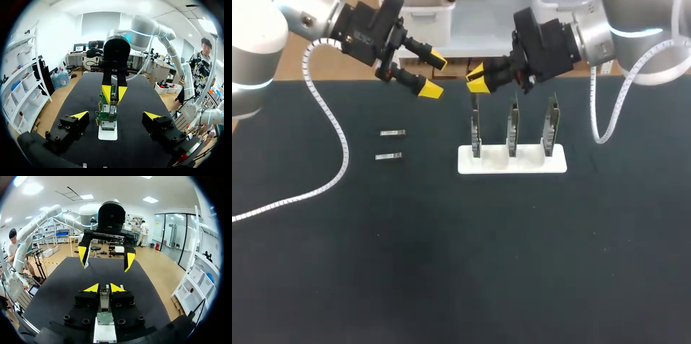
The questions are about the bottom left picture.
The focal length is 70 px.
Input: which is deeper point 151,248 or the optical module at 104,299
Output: point 151,248
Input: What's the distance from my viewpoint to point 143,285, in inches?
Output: 14.6 inches
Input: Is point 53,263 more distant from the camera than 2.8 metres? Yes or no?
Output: no
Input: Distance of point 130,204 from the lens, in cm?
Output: 322.7 centimetres
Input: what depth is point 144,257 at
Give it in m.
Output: 2.511 metres
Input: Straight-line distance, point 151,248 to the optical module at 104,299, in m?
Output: 4.466 metres
